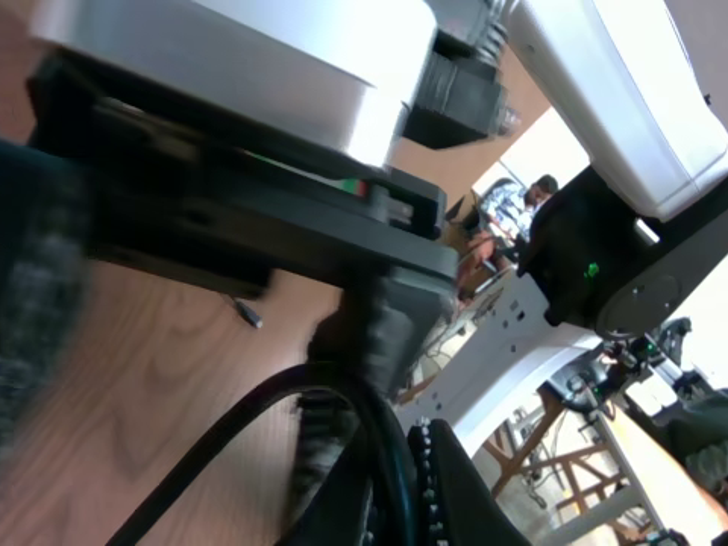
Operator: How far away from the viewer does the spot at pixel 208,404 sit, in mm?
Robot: Around 535 millimeters
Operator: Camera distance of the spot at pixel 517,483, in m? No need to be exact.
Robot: Around 2.81 meters
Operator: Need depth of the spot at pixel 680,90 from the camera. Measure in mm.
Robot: Around 219 millimeters
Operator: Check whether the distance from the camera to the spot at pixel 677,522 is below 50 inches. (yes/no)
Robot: No
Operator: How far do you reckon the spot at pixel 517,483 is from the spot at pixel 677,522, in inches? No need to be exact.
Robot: Around 54 inches
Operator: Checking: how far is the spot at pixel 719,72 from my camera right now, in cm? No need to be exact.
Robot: Around 349 centimeters
